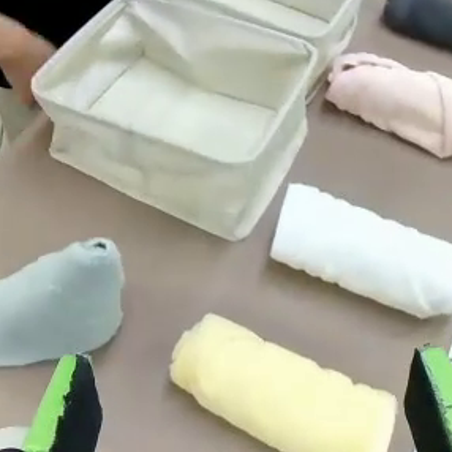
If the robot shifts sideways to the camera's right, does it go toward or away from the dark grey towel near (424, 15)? Toward
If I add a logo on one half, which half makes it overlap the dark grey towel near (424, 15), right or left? Right
